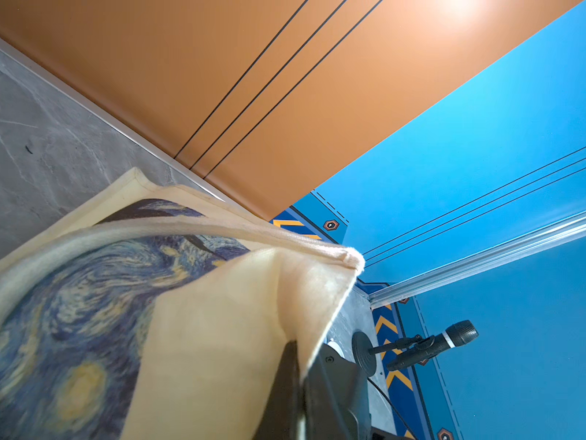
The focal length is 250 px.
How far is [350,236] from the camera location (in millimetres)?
778

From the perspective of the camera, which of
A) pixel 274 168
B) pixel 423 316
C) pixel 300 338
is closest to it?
pixel 300 338

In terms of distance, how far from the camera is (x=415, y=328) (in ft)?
2.97

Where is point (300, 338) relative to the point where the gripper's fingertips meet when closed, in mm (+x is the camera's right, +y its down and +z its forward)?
(-1, -6, 0)

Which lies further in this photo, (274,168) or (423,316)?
(423,316)

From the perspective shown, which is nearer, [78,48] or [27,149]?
[27,149]

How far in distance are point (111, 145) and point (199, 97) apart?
16.9cm

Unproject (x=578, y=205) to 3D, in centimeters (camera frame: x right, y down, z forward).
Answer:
(81.8, -3.9, 66.7)

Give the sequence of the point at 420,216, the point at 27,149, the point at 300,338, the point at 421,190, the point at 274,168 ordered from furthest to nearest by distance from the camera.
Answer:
the point at 420,216, the point at 421,190, the point at 274,168, the point at 27,149, the point at 300,338

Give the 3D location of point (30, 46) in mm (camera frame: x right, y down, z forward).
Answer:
(-418, -260, 406)

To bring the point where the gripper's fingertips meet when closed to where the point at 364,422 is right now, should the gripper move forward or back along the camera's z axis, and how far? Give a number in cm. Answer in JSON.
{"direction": "forward", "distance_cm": 6.3}

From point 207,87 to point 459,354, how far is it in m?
1.00

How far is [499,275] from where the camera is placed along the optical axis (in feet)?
2.63

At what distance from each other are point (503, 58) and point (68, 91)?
2.491 feet

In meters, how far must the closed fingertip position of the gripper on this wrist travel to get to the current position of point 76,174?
0.44

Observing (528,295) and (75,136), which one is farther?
(528,295)

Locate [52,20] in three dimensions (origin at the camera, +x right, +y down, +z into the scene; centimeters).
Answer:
(-36.5, -28.4, 38.4)

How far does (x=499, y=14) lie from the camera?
36.7 cm

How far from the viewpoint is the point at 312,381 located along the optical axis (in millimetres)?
73

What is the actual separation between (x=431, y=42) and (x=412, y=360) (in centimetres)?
68.2

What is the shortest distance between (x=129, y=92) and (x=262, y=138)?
0.25 m

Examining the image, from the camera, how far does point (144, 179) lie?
44.9 cm

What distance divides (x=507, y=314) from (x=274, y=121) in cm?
88.5

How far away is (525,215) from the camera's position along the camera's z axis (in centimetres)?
69.9

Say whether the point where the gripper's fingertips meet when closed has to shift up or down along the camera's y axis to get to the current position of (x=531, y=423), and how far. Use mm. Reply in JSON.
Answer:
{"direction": "down", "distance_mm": 450}

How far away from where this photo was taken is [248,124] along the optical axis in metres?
0.51

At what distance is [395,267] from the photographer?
899mm
